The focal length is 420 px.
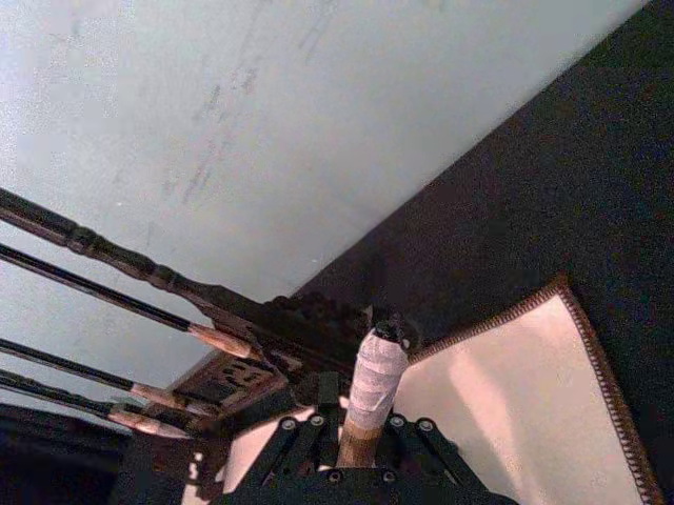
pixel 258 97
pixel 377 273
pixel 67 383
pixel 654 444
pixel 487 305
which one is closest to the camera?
pixel 654 444

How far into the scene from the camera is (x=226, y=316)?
8.96 inches

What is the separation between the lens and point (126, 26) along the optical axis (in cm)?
27.8

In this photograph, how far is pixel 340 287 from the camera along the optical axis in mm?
405

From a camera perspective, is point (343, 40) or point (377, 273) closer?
point (343, 40)

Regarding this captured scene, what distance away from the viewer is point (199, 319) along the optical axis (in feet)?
1.826

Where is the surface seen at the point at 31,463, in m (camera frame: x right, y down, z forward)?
(-0.647, 0.450, 0.876)

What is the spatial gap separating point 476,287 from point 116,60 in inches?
11.65

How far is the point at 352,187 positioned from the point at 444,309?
15.0cm

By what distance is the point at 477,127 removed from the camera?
1.045 ft

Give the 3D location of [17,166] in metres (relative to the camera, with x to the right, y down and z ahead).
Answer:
(-0.292, -0.079, 0.378)

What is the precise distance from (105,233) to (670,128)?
476mm

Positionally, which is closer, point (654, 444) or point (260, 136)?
point (654, 444)

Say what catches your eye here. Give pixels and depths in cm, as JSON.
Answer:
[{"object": "brush", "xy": [371, 380], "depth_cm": 13.1}]

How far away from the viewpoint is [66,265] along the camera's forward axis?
0.492m

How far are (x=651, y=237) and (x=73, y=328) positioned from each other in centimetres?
69.2

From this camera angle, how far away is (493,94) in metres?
0.297

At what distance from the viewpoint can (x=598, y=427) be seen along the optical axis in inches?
6.52
